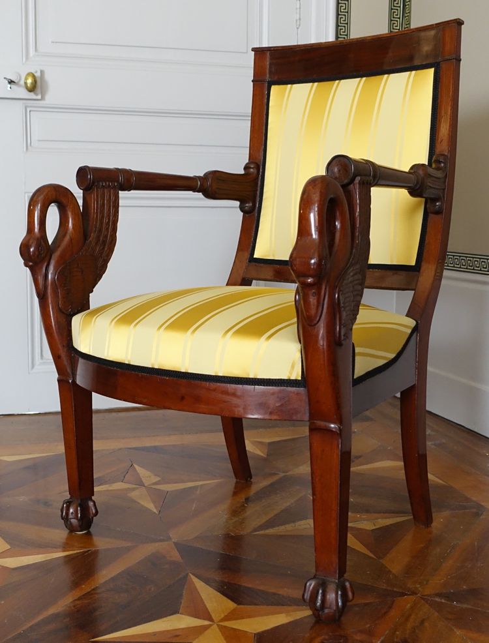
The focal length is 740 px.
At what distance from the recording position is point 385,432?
220 cm

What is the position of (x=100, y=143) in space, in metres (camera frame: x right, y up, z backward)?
(-0.46, 0.57, -2.34)

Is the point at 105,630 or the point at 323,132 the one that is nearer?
the point at 105,630

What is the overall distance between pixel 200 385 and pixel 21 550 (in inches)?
22.1

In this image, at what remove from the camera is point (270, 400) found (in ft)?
3.66

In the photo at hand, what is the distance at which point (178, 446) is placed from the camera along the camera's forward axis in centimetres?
206

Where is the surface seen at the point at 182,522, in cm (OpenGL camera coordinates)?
(-13, -42, -156)

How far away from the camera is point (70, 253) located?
4.47ft

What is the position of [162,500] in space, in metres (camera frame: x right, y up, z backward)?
(-0.19, -0.41, -1.67)

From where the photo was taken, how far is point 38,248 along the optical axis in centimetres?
131

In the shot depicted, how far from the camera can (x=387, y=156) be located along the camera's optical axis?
1.53m

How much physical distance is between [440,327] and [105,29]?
1432mm

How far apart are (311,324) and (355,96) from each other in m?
0.73

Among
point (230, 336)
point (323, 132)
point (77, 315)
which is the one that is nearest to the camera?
point (230, 336)

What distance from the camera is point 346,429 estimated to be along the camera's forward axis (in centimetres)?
111

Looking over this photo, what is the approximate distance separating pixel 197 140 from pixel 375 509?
1.35 metres

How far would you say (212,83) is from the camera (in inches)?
94.6

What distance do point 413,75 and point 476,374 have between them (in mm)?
1076

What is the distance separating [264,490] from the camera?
5.71 ft

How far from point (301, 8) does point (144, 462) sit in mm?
1576

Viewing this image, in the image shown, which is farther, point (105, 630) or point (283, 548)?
point (283, 548)

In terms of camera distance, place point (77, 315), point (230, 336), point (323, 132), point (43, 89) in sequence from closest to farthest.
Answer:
point (230, 336) → point (77, 315) → point (323, 132) → point (43, 89)

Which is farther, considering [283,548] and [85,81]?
[85,81]
